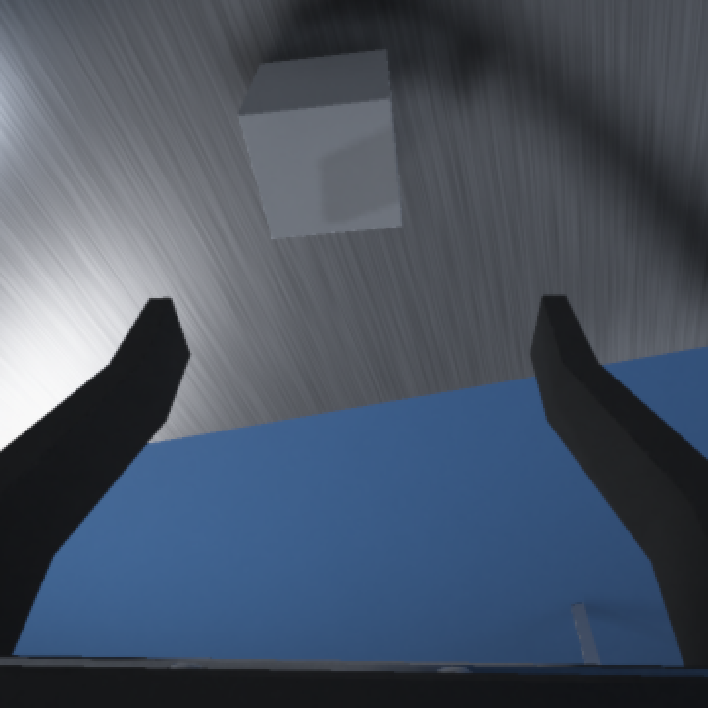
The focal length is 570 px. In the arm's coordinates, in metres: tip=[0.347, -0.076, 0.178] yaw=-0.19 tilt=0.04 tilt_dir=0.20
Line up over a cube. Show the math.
Cube: at (324, 144)
Where the gripper would land: (360, 172)
Error right in the image ≈ -0.008 m
Error up in the image ≈ 0.032 m
Image right, in the arm's axes = (cos(yaw), sin(yaw)) = (cos(-0.19), sin(-0.19)) = (0.982, -0.189)
Image up, in the arm's axes = (-sin(yaw), cos(yaw)) = (0.189, 0.982)
Move = error right × image right + error up × image up = -0.008 × (0.982, -0.189) + 0.032 × (0.189, 0.982) = (-0.002, 0.033) m
New position = tip + move = (0.347, -0.076) + (-0.002, 0.033) = (0.345, -0.043) m
Distance to move = √((-0.002)² + 0.033²) = 0.033 m
Already lined up (within 0.02 m)? 0.033 ≥ 0.02, so no
